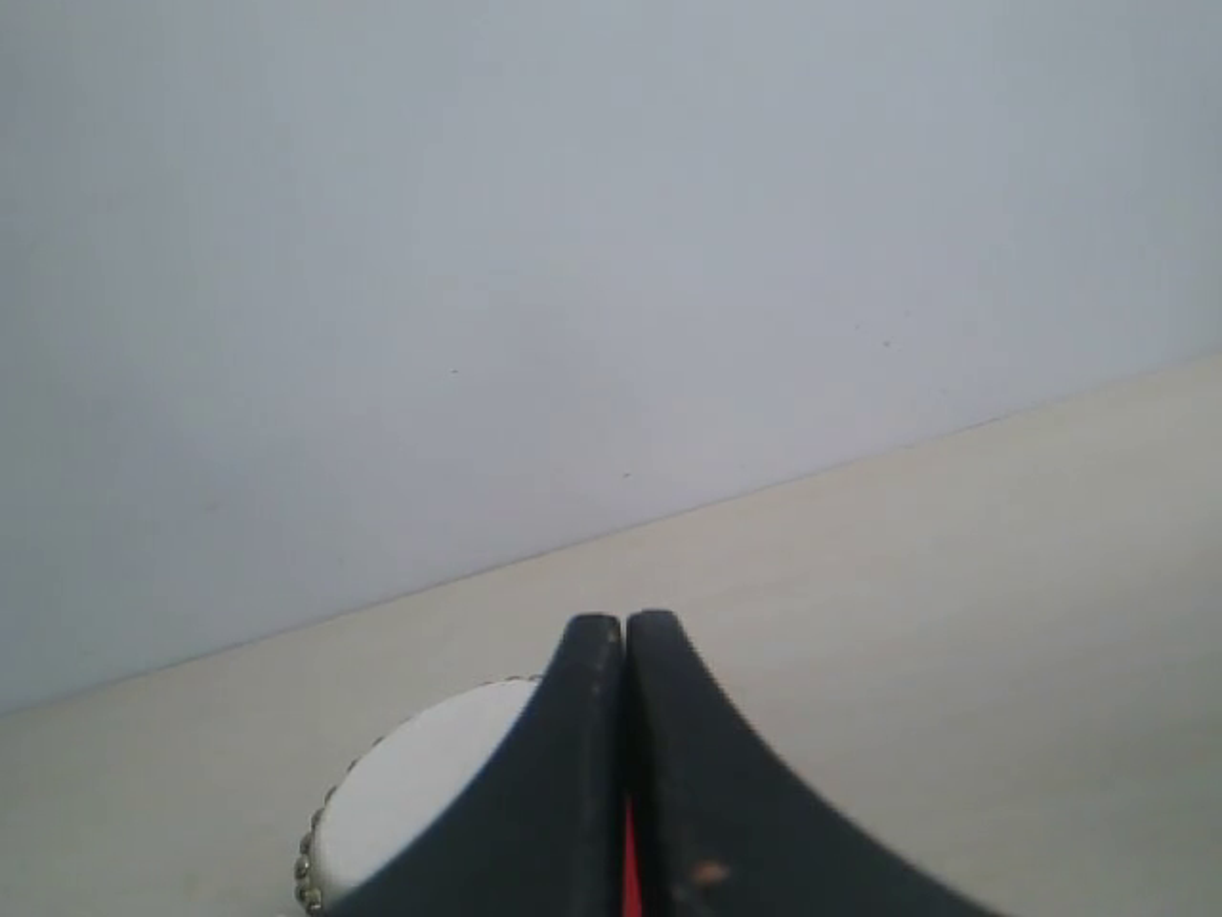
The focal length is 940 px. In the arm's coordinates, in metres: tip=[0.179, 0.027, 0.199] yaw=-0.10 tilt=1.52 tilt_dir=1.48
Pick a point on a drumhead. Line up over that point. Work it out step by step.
Drumhead: at (411, 784)
Going straight down, the gripper lands: below the image
Error right in the image ≈ -0.117 m
Error up in the image ≈ 0.158 m
Image right, in the arm's axes = (cos(yaw), sin(yaw)) = (cos(-0.10), sin(-0.10)) = (0.995, -0.100)
Image up, in the arm's axes = (-sin(yaw), cos(yaw)) = (0.100, 0.995)
Move = error right * image right + error up * image up = -0.117 * (0.995, -0.100) + 0.158 * (0.100, 0.995) = (-0.101, 0.169) m
Goal = tip + move = (0.179, 0.027) + (-0.101, 0.169) = (0.078, 0.196) m
Distance to move = sqrt((-0.101)^2 + 0.169^2) = 0.197 m
Already lined up (within 0.02 m)? 0.197 >= 0.02, so no
